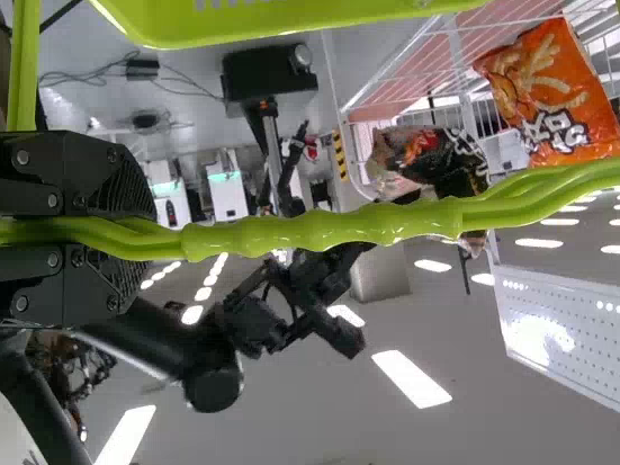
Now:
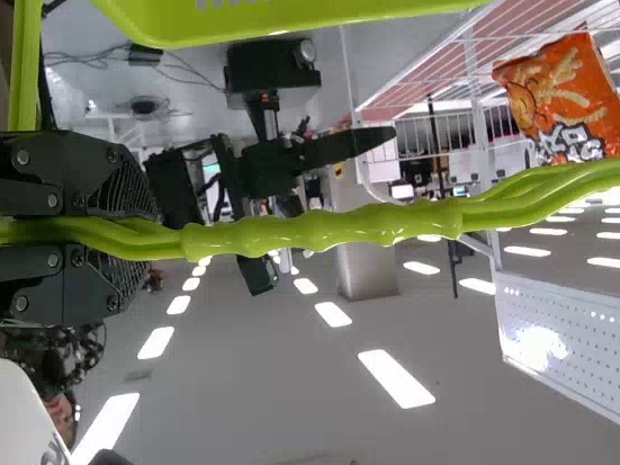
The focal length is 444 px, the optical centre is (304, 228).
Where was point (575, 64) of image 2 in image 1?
[552, 50]
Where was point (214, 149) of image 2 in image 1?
moved
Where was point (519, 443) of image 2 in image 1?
[539, 438]
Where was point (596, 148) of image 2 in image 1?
[580, 133]
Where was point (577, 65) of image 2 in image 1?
[555, 51]
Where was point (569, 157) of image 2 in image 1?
[554, 144]
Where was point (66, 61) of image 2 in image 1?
[66, 80]
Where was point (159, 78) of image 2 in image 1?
[158, 91]
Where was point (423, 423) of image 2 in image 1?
[440, 423]
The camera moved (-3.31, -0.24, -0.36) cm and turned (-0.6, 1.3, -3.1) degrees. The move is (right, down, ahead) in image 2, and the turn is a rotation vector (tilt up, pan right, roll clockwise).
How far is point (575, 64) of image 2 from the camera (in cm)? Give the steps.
Match in image 1: (552, 50)
Lens distortion: small
With the camera's turn undone = (552, 50) rotated by (0.6, -1.3, 3.1) degrees = (549, 60)
Disparity in x = 549 - 575 = -26 px
Pixels from centre = 549 - 304 = 245 px
Depth = (focal length · move right - pixels from centre · move ahead) / disparity = (444 · (-3.31) - 245 · (-0.36)) / (-26) = (-1469.64 - (-88.2)) / (-26) = -1381.44 / (-26) = 53.1 cm
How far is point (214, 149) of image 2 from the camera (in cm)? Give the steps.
Match in image 1: it moved, so can't triangulate
Estimated depth ≈ 46.1 cm
